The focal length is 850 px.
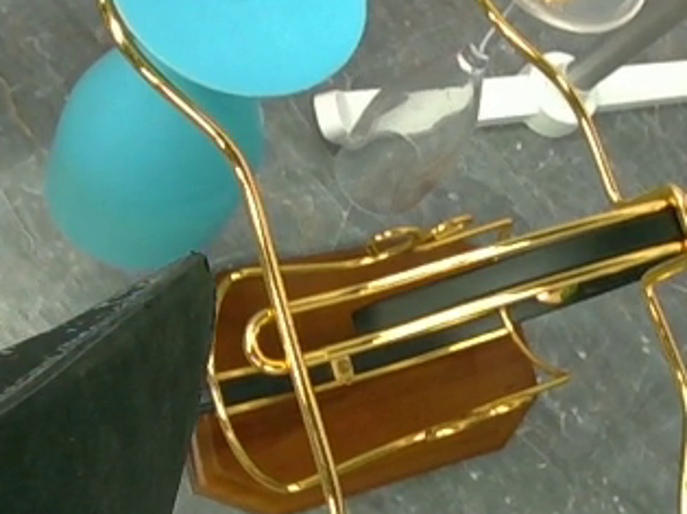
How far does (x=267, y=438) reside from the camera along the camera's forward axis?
47.1 centimetres

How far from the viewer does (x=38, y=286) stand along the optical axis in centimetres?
48.1

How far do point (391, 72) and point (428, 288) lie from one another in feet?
1.168

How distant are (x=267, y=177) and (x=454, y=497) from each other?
223 millimetres

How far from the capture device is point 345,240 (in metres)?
0.537

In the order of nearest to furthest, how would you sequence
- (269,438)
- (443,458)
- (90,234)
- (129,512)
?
1. (129,512)
2. (90,234)
3. (269,438)
4. (443,458)

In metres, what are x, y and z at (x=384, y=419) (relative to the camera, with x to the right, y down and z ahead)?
(0.025, 0.092, 0.496)

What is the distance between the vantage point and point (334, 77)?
0.567 m

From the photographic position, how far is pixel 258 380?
414 millimetres

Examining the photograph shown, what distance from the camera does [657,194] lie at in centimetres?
26.1

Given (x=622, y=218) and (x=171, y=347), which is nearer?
(x=171, y=347)

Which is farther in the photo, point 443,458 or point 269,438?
point 443,458

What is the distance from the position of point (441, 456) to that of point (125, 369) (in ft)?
1.343

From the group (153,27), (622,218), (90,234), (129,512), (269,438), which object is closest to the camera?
(129,512)

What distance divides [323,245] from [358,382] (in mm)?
89

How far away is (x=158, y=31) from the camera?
0.756 ft

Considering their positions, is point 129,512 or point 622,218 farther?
point 622,218

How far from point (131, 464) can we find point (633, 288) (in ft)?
1.720

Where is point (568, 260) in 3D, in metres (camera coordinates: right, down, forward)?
(0.067, 0.001, 0.248)

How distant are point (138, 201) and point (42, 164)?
0.203 m

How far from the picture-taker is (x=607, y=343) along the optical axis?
0.570 m

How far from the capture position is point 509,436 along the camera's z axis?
20.45 inches

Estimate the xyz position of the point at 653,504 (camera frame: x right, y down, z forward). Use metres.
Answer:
(0.202, 0.162, 0.546)
